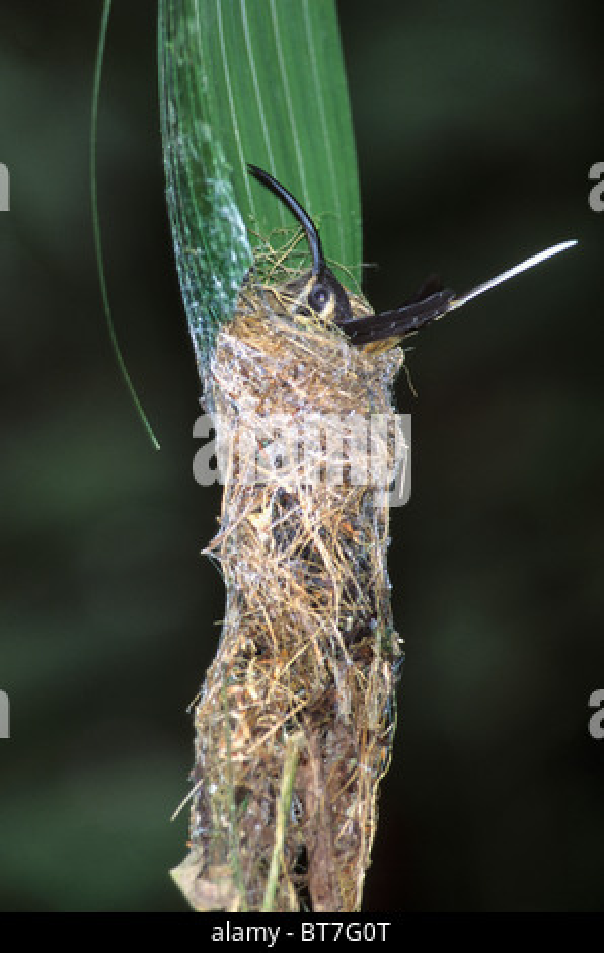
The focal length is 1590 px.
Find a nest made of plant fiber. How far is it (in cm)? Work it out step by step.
Pixel: (298, 615)
Endpoints: (286, 907), (292, 286)
Span in pixels = sqrt((292 - 286)^2 + (907 - 286)^2) = 621 px
Actual span ≈ 17.2 cm
Depth = focal length * actual span / span in pixels = 1590 * 17.2 / 621 = 44.0 cm
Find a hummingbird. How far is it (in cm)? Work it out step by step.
Pixel: (382, 323)
Endpoints: (288, 282), (572, 246)
Span in pixels = sqrt((572 - 288)^2 + (282 - 246)^2) = 286 px
Actual span ≈ 8.0 cm
Depth = focal length * actual span / span in pixels = 1590 * 8.0 / 286 = 44.5 cm
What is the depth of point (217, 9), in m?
0.44
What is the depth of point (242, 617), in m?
0.44
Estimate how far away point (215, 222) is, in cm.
44.0
